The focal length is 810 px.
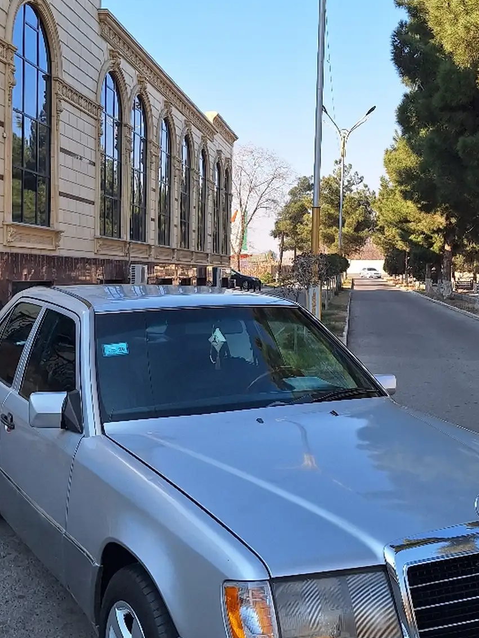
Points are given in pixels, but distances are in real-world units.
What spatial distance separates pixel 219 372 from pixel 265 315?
56 centimetres

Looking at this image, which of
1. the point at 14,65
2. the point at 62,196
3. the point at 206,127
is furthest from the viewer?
the point at 206,127

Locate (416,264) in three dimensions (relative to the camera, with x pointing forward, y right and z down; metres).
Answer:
(76.49, 16.66, -5.20)

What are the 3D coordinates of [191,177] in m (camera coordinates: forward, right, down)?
(49.54, -2.96, -8.73)

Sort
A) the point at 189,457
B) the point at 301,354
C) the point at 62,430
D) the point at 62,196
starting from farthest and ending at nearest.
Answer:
the point at 62,196, the point at 301,354, the point at 62,430, the point at 189,457

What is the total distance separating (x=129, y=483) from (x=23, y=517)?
1.29m

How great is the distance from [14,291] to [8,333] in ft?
62.6

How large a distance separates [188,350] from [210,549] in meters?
1.46

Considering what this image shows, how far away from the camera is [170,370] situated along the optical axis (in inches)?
142

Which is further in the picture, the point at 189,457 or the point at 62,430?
the point at 62,430

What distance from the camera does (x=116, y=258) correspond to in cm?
3356

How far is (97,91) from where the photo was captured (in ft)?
99.7

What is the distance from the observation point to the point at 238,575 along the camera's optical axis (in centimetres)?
225

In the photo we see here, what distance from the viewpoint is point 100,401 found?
334cm

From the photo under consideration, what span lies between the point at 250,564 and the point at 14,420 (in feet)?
6.78

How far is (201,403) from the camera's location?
3.49 m

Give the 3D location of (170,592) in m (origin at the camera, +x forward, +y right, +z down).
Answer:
(2.46, -0.21, 0.82)

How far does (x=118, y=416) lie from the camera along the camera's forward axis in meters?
3.30

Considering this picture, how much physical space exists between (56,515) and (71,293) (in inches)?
49.6

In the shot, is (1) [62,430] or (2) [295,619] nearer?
(2) [295,619]

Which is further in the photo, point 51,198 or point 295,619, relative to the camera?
point 51,198

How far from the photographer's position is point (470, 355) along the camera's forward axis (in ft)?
55.9

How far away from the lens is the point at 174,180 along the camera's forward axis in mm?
44537
